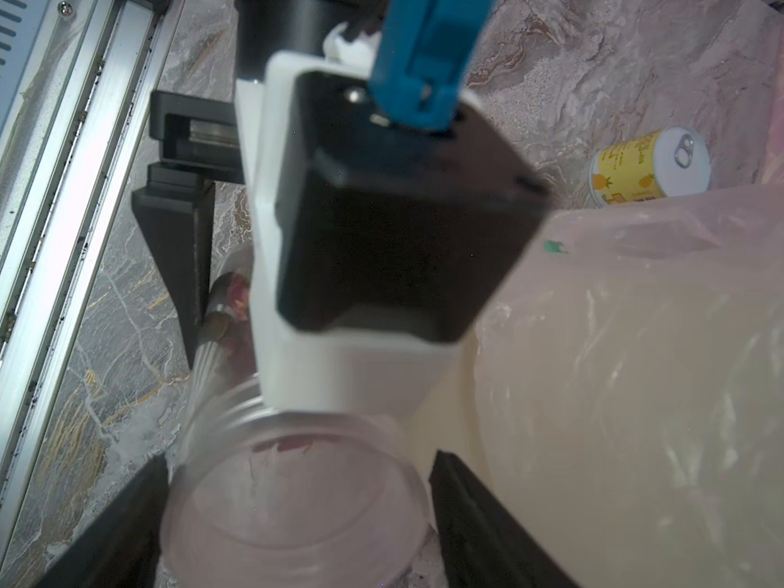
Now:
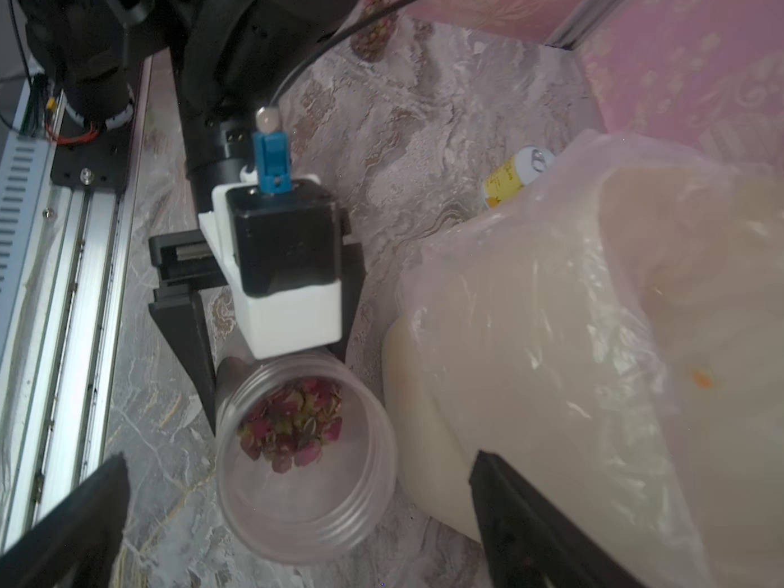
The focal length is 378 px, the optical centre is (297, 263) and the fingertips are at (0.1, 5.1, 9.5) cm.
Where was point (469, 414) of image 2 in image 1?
[526, 472]
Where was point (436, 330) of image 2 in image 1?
[513, 339]
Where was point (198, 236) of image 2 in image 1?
[228, 114]
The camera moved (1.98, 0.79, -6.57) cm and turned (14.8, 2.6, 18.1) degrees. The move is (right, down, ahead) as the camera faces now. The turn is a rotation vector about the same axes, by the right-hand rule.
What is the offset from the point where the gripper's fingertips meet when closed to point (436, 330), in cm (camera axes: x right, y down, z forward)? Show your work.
Match in image 1: (513, 339)
Lens distortion: small
Without the rotation = (513, 339) rotated by (-14.8, -2.6, -18.1) degrees = (533, 369)
Shift in x = 533 - 436 = 97 px
Pixels from centre = 533 - 297 = 236 px
Depth = (focal length · move right - pixels from centre · move ahead) / shift = (378 · 1.98 - 236 · (-6.57)) / 97 = (748.44 - (-1550.52)) / 97 = 2298.96 / 97 = 23.7 cm
Right of the camera ≈ 8.7 cm
Down from the camera ≈ 3.9 cm
Offset = (right, down, depth) - fingertips = (8.7, 3.9, 23.7) - (0.1, 5.1, 9.5) = (8.6, -1.2, 14.2) cm
Between the fingers? no
